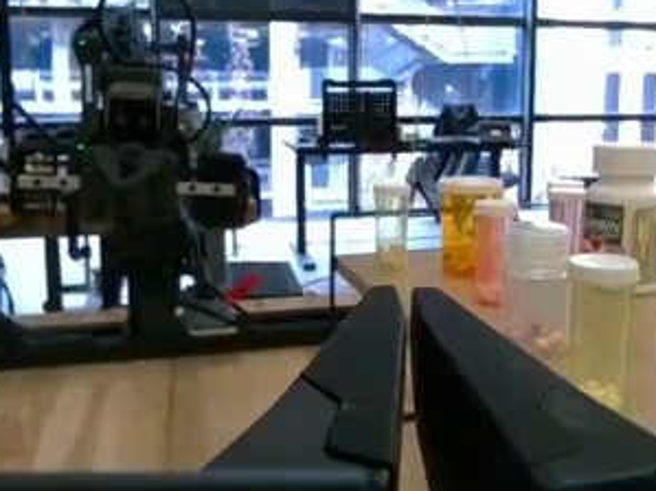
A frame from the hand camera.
The distance from the camera to the point at [31, 40] comes out to 4.20m.
The estimated distance from the point at [31, 40] to the point at [244, 64] is 1.29m.
In the comparison between the point at [249, 75] and the point at [424, 272], the closer to the camera is the point at [424, 272].
The distance from the camera to the point at [196, 430] is 0.59m.
The straight-line distance between the point at [249, 75] and the point at [402, 49] is 1.05m.
The z-distance from the camera to the point at [365, 18] is 4.71m.
